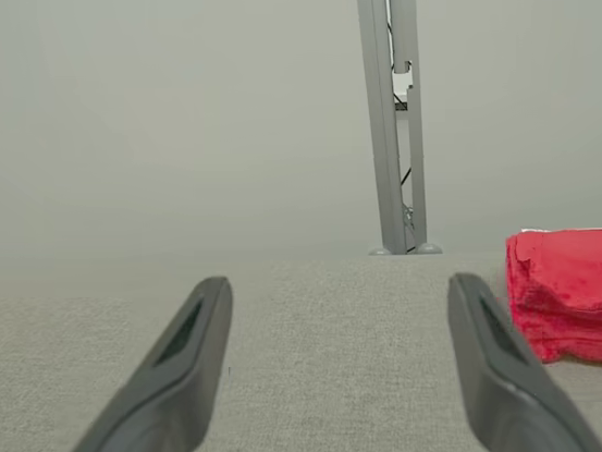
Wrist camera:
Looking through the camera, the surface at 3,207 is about 35.5 in away.
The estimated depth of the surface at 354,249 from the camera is 31.5 in.
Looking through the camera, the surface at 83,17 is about 29.6 in away.
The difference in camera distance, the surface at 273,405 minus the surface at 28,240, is -24.3 in.
